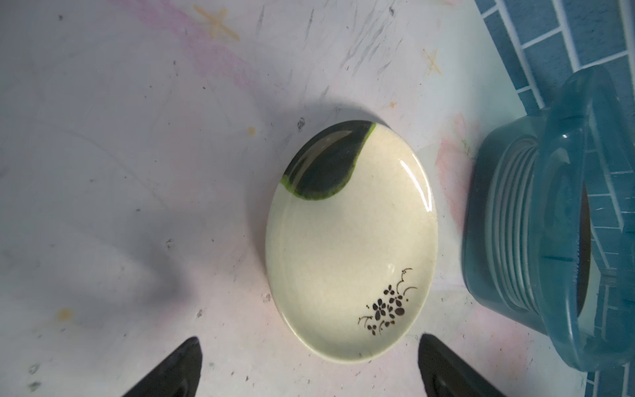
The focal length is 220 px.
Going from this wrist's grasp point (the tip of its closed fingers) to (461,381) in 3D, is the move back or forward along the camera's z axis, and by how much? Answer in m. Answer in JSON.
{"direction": "back", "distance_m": 0.024}

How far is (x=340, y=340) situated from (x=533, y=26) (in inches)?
15.97

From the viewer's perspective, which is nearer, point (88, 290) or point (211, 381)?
point (88, 290)

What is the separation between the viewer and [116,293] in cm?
10.0

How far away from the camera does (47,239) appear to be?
0.090 m

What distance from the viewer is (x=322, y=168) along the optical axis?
15.1 centimetres

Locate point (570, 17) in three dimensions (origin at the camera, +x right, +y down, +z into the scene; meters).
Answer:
(0.294, -0.207, 0.252)

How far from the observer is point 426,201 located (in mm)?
191

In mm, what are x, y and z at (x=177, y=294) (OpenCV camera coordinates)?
(-67, 38, 111)

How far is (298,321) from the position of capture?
0.445 feet

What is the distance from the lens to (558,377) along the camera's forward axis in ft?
1.370

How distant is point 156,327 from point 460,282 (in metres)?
0.276

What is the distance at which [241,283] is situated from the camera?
12.7cm

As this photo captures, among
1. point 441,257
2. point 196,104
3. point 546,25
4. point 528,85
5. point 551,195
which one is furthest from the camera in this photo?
point 528,85

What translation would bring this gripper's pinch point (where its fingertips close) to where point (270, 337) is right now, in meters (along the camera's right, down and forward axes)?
(-0.024, 0.020, 0.039)

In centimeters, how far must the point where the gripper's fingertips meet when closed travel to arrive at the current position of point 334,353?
6.3

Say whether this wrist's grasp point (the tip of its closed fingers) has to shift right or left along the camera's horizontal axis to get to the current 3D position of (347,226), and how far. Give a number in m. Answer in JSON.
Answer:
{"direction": "right", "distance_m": 0.027}

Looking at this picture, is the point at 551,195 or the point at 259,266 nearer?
the point at 259,266

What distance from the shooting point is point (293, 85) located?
0.474 feet

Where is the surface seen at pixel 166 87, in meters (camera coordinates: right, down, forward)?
(-0.071, -0.058, 0.110)

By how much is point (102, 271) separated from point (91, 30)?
3.87 inches

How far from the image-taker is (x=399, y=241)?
18.8 centimetres

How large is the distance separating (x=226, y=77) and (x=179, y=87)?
25 mm

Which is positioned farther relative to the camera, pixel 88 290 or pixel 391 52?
pixel 391 52

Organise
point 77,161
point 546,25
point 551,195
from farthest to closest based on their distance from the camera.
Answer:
point 546,25, point 551,195, point 77,161

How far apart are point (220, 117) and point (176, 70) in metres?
0.028

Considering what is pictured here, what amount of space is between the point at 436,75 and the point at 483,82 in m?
0.100
